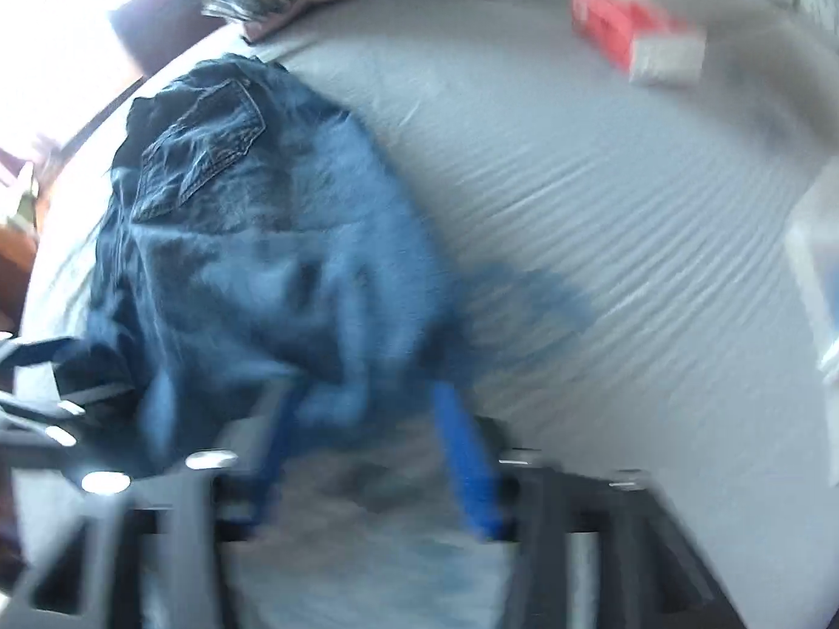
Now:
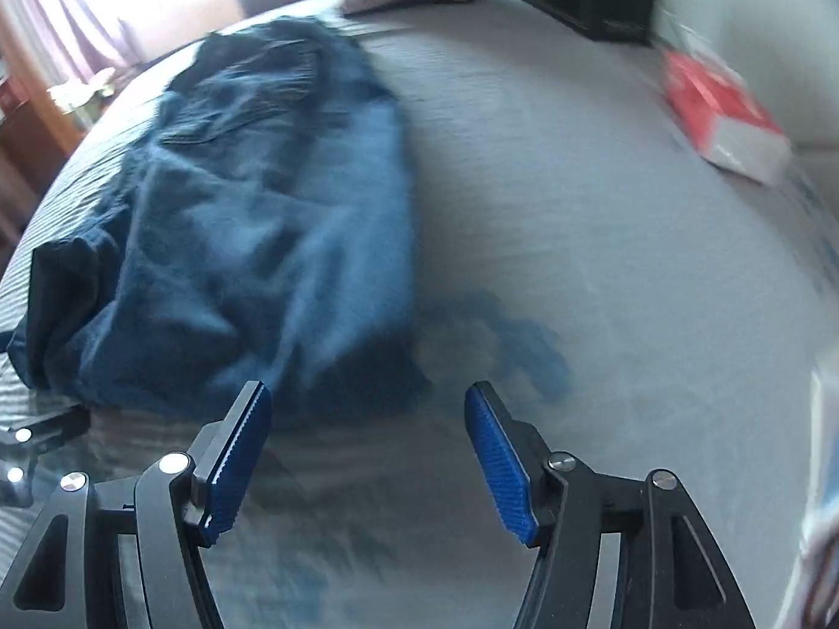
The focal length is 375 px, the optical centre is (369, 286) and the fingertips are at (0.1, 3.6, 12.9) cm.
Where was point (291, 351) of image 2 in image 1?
[363, 366]
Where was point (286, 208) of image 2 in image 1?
[294, 243]
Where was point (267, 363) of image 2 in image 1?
[339, 385]
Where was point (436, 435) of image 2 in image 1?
[505, 388]
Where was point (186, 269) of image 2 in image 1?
[223, 330]
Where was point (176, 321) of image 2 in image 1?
[238, 380]
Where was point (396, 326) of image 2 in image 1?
[454, 311]
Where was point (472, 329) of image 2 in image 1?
[498, 294]
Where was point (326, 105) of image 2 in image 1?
[283, 136]
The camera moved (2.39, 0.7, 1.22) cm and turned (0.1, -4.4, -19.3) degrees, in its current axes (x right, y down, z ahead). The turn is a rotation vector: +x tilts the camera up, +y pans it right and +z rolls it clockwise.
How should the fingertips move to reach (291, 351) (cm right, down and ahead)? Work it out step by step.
Same point in image 1: (363, 366)
Lens distortion: small
Without the rotation = (363, 366) rotated by (-0.1, 4.4, 19.3) degrees = (365, 365)
Parallax in x = 365 - 291 = 74 px
Pixels from centre = 365 - 369 = -4 px
Depth = (focal length * move right - pixels from centre * move ahead) / parallax = (375 * 2.39 - (-4) * 1.22) / 74 = (896.25 - (-4.88)) / 74 = 901.13 / 74 = 12.2 cm
Right of the camera = (x - centre x) * depth / focal length = (291 - 369) * 12.2 / 375 = -2.5 cm
Down from the camera = (y - centre y) * depth / focal length = (351 - 286) * 12.2 / 375 = 2.1 cm
From the fingertips = (right, down, depth) - fingertips = (-2.5, 2.1, 12.2) - (0.1, 3.6, 12.9) = (-2.6, -1.5, -0.7) cm
Between the fingers? maybe
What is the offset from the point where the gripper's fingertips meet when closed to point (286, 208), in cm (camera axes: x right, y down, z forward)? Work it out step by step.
Same point in image 1: (294, 243)
Lens distortion: small
Without the rotation = (294, 243) rotated by (-0.1, 4.4, 19.3) degrees = (341, 227)
Parallax in x = 341 - 286 = 55 px
Pixels from centre = 341 - 369 = -28 px
Depth = (focal length * move right - pixels from centre * move ahead) / parallax = (375 * 2.39 - (-28) * 1.22) / 55 = (896.25 - (-34.16)) / 55 = 930.41 / 55 = 16.9 cm
Right of the camera ≈ -3.9 cm
Down from the camera ≈ -3.6 cm
From the fingertips = (right, down, depth) - fingertips = (-3.9, -3.6, 16.9) - (0.1, 3.6, 12.9) = (-4.0, -7.2, 4.0) cm
Between the fingers? no
